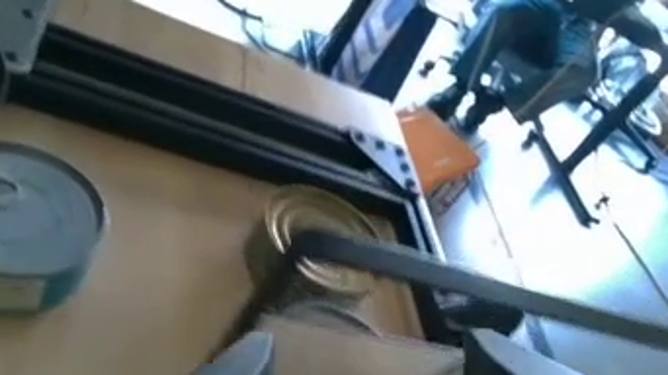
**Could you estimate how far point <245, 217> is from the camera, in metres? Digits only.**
0.42

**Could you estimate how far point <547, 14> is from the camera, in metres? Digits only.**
2.73

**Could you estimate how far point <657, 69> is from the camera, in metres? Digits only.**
2.91

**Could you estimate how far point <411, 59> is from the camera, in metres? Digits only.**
2.46

